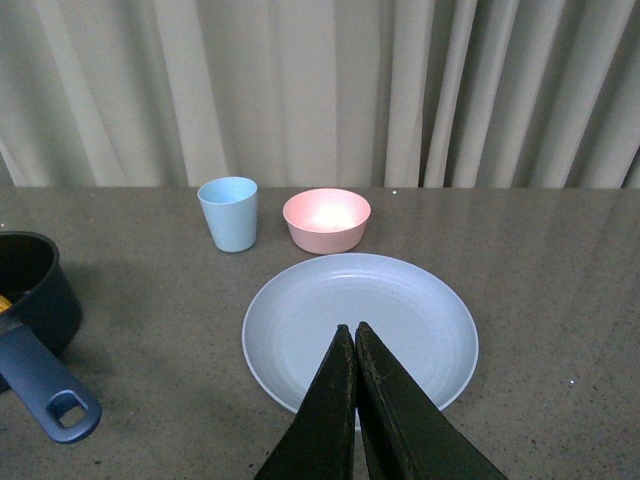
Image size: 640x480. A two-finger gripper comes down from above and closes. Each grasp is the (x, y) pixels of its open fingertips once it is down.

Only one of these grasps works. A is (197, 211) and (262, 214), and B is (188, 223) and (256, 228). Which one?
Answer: A

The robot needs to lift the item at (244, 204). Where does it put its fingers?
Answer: [[196, 214], [264, 205]]

